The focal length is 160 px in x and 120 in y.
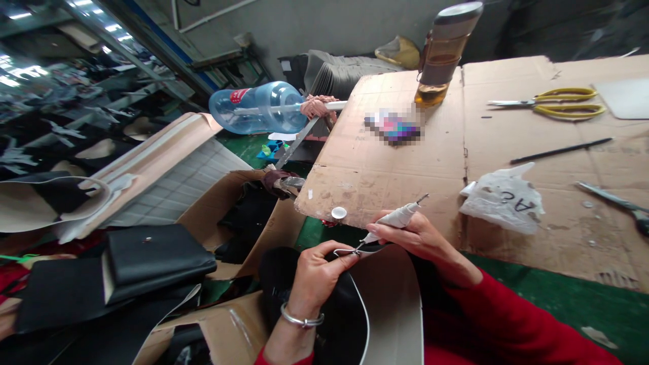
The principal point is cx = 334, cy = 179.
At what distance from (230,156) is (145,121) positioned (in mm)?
845

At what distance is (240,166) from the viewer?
116.8 centimetres

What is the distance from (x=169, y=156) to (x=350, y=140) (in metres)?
1.031

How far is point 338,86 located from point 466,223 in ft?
3.015

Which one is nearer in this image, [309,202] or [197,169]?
[309,202]

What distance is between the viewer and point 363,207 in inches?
13.03

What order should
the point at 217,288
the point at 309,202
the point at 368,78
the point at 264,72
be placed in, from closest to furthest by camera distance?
the point at 309,202, the point at 368,78, the point at 217,288, the point at 264,72

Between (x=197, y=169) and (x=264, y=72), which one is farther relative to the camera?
(x=264, y=72)

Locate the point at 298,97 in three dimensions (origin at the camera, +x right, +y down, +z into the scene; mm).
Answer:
(-150, -459, 665)

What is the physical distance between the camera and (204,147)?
931mm

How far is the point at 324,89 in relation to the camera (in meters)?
0.795

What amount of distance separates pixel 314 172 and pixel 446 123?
0.368 metres

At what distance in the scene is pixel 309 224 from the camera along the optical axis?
102.0cm

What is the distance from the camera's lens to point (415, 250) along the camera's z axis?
8.61 inches

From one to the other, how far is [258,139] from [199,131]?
2.852 feet

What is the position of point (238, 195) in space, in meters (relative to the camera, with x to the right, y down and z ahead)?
(-0.635, 0.132, 1.046)

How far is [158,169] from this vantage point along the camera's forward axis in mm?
794

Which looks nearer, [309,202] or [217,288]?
[309,202]

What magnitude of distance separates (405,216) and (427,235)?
0.165 feet

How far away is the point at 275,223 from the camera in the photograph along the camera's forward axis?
2.362 feet

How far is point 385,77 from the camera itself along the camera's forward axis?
58.2 cm

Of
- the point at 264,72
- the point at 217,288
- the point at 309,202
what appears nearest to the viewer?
the point at 309,202

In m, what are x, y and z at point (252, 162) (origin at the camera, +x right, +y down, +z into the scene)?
(-0.839, -0.250, 1.629)
